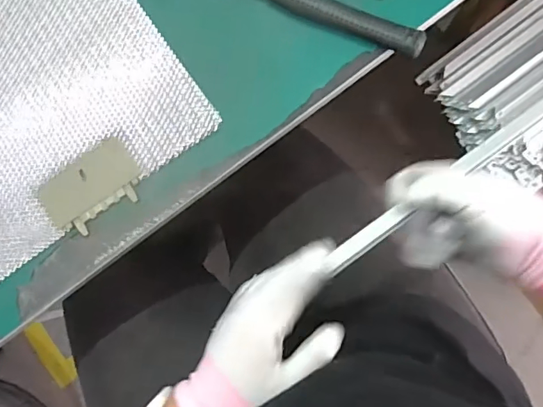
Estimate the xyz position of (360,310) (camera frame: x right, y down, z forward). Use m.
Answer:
(0.085, 0.106, 0.516)

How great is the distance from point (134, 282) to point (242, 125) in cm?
30.8

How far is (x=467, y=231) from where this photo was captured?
0.388 meters

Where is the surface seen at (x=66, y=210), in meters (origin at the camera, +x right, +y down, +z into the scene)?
(-0.177, 0.006, 0.417)

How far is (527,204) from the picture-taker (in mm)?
381

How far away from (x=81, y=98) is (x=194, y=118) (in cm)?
10.4

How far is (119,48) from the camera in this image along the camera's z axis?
0.434 m

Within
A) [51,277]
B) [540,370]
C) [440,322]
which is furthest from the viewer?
[540,370]

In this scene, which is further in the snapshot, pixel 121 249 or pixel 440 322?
pixel 440 322

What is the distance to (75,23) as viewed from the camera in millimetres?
437

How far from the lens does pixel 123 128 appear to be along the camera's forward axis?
42.9 centimetres

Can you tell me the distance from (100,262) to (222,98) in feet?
0.578

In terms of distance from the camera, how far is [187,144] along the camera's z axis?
0.427m

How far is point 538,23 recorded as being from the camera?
2.010 feet

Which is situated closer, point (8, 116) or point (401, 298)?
point (8, 116)

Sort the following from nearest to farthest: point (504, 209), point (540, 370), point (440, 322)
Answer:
1. point (504, 209)
2. point (440, 322)
3. point (540, 370)

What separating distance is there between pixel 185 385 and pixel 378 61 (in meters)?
0.309

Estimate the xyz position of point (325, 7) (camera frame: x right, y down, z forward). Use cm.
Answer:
(4.4, -16.5, 43.4)

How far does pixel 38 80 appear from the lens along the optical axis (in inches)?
16.96

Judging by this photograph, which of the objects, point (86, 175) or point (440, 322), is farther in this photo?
point (440, 322)

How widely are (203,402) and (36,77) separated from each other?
0.312 m

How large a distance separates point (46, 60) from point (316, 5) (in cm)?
24.2

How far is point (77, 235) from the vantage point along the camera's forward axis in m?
0.421
